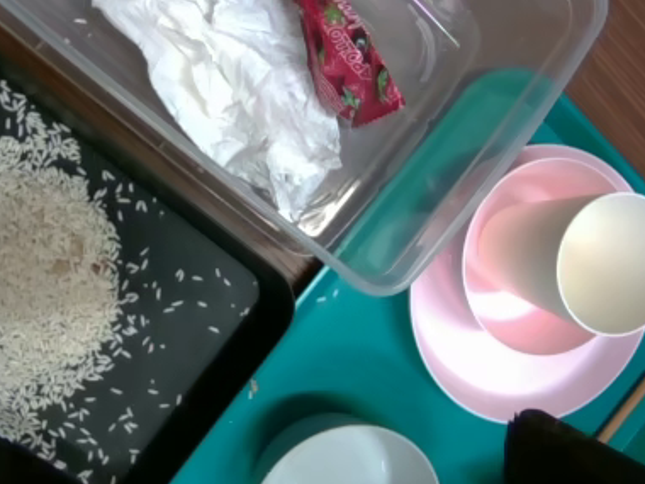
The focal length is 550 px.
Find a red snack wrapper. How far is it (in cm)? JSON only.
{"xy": [357, 90], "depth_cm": 28.8}
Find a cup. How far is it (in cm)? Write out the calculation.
Position in the image: (606, 252)
Edges: (573, 197), (587, 328)
Size in pixels = sqrt((587 - 573)^2 + (328 - 197)^2) = 132 px
True size ≈ 7.0 cm
Distance from the camera = focal length * true size / size in pixels = 550 * 7.0 / 132 = 29.2 cm
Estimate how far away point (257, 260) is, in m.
0.34
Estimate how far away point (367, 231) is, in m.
0.33
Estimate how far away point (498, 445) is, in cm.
39.3
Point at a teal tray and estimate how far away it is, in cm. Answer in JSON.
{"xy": [342, 367], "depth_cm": 36.0}
